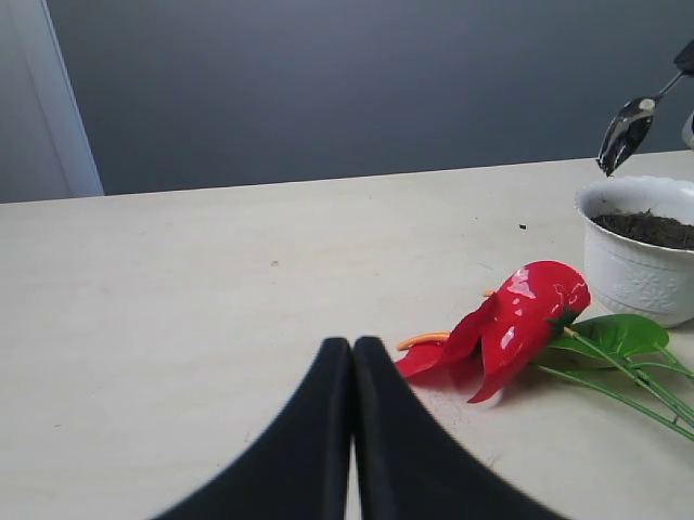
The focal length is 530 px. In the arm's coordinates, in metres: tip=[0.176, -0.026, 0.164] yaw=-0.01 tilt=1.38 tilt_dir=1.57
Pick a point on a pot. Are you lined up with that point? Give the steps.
Pot: at (640, 260)
Spot straight below the gripper: below the image
Gap right in the image ≈ 0.216 m
Gap up in the image ≈ 0.248 m
Image right, in the arm's axes = (cos(yaw), sin(yaw)) = (cos(-0.01), sin(-0.01)) = (1.000, -0.010)
Image up, in the arm's axes = (-sin(yaw), cos(yaw)) = (0.010, 1.000)
Move = gap right × image right + gap up × image up = 0.216 × (1.000, -0.010) + 0.248 × (0.010, 1.000) = (0.218, 0.246) m
Goal = tip + move = (0.176, -0.026) + (0.218, 0.246) = (0.394, 0.220) m
Length of the move = √(0.218² + 0.246²) = 0.329 m
Lined up (within 0.02 m)? 0.329 ≥ 0.02, so no
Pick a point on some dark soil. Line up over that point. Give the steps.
Dark soil: at (651, 228)
Spot straight below the gripper: below the image
Gap right in the image ≈ 0.254 m
Gap up in the image ≈ 0.309 m
Image right, in the arm's axes = (cos(yaw), sin(yaw)) = (cos(-0.01), sin(-0.01)) = (1.000, -0.010)
Image up, in the arm's axes = (-sin(yaw), cos(yaw)) = (0.010, 1.000)
Move = gap right × image right + gap up × image up = 0.254 × (1.000, -0.010) + 0.309 × (0.010, 1.000) = (0.257, 0.306) m
Goal = tip + move = (0.176, -0.026) + (0.257, 0.306) = (0.433, 0.280) m
Length of the move = √(0.257² + 0.306²) = 0.400 m
Lined up to begin with (within 0.02 m)? 0.400 ≥ 0.02, so no
